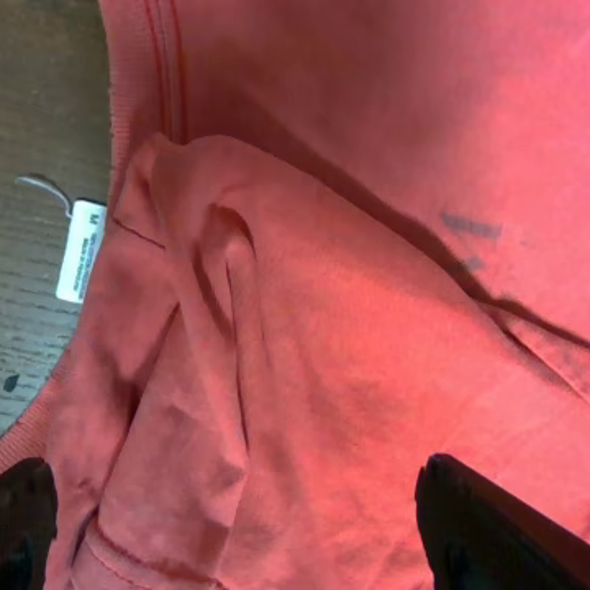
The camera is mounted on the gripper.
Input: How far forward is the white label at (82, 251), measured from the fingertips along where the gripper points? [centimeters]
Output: Estimated 8.6cm.
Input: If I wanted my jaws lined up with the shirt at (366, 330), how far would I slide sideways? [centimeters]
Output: Looks like 4.1cm right.
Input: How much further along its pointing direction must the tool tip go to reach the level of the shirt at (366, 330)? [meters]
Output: About 0.077m.
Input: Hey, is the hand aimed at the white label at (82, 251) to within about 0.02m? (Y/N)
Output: N.
